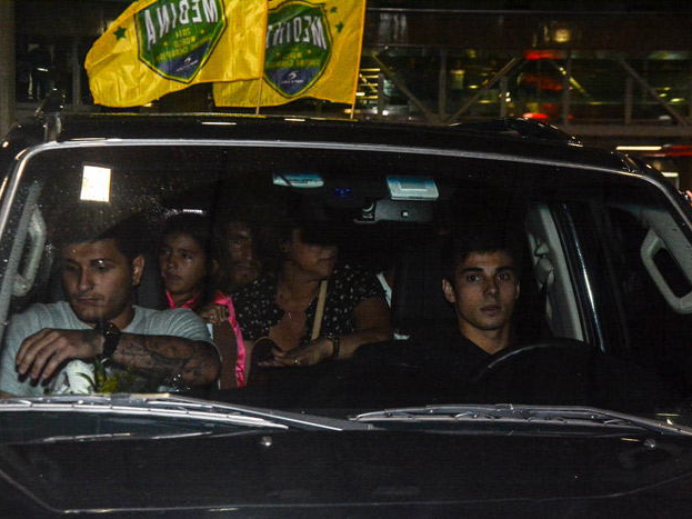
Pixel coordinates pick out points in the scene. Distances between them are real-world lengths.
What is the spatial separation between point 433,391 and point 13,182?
0.96 meters

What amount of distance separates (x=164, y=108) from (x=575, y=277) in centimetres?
1046

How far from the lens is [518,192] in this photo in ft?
8.74

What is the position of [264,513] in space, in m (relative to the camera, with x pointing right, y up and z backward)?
(-0.11, -0.34, -1.45)

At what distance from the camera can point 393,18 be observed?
57.3 feet

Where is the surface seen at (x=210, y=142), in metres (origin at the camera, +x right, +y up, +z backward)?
(-0.28, 0.24, -2.26)

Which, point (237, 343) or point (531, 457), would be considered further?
point (237, 343)

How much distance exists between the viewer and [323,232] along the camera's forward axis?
8.32ft

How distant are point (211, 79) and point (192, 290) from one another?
3.85m

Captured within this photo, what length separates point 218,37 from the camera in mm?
6119

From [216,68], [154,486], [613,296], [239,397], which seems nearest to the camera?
[154,486]

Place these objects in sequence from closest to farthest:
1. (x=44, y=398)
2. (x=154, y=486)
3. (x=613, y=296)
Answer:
1. (x=154, y=486)
2. (x=44, y=398)
3. (x=613, y=296)

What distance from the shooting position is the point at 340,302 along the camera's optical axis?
2666mm

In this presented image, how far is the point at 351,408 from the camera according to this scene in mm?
2131

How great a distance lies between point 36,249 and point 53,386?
0.29 m

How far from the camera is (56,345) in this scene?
2.23 metres

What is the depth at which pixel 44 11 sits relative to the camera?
54.9 ft

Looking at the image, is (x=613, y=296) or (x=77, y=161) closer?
(x=77, y=161)

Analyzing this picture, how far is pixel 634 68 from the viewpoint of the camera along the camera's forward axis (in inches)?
717

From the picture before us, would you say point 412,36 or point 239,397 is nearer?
point 239,397

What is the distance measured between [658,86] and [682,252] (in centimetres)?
1659

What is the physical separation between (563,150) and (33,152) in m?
1.17

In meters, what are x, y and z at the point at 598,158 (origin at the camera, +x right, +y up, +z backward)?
(0.58, 0.23, -2.46)
